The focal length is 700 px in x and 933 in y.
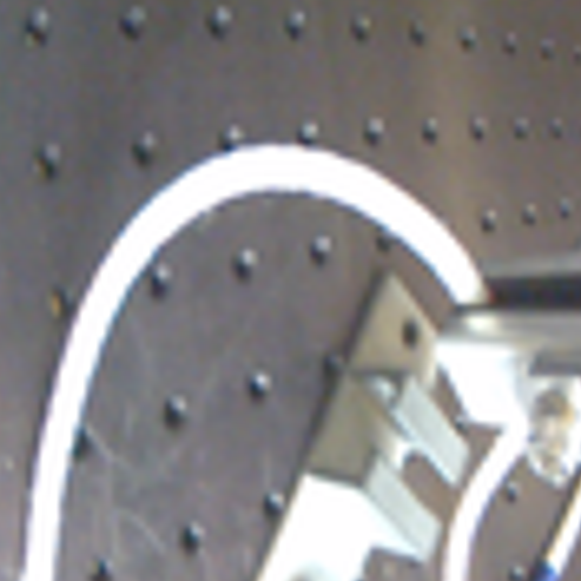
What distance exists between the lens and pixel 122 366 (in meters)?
0.160

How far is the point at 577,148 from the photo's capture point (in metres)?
0.267

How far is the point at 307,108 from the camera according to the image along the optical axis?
0.632 ft

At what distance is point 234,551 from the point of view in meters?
0.174

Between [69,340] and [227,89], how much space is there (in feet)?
0.207

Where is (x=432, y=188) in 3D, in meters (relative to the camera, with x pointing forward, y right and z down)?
(0.218, 0.045, -0.024)

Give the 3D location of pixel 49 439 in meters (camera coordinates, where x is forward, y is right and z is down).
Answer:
(0.141, -0.051, 0.023)

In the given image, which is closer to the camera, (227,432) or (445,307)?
(227,432)

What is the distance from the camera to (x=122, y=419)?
0.160 meters

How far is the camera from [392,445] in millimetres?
197

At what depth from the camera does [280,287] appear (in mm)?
185

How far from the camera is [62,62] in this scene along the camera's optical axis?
0.155 m

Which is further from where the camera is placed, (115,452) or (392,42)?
(392,42)

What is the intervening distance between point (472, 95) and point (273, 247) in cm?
9.1

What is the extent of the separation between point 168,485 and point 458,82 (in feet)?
0.452

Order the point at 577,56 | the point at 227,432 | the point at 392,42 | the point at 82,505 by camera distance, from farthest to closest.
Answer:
the point at 577,56 → the point at 392,42 → the point at 227,432 → the point at 82,505

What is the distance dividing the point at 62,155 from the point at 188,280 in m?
0.038

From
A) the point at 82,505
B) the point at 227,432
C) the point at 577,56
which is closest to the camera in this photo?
the point at 82,505

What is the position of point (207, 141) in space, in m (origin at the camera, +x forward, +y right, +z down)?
(0.175, -0.021, -0.028)

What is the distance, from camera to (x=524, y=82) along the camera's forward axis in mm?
249

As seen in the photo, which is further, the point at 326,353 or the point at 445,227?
the point at 445,227

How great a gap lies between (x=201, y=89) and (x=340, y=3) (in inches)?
2.04

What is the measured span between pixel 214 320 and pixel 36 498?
0.183ft
